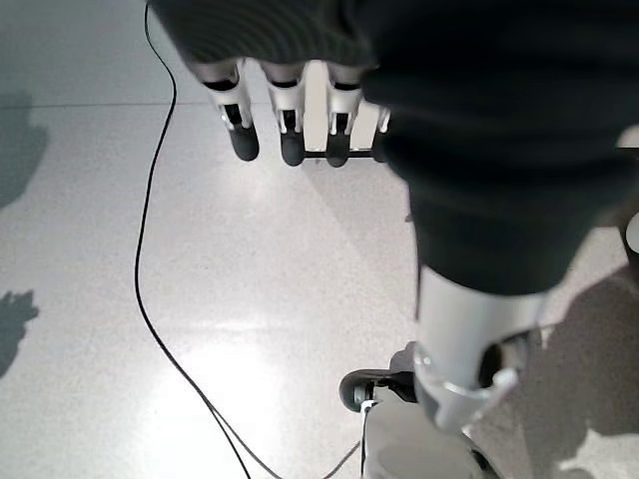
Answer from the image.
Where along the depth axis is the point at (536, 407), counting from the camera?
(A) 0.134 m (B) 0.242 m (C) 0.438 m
C

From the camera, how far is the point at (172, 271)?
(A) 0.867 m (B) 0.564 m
B

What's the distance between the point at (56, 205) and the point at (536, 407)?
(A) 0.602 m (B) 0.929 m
B

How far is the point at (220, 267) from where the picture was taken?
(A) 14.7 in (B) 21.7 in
B

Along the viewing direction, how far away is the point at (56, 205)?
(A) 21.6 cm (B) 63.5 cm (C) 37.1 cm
B

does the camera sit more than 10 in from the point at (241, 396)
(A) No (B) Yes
B

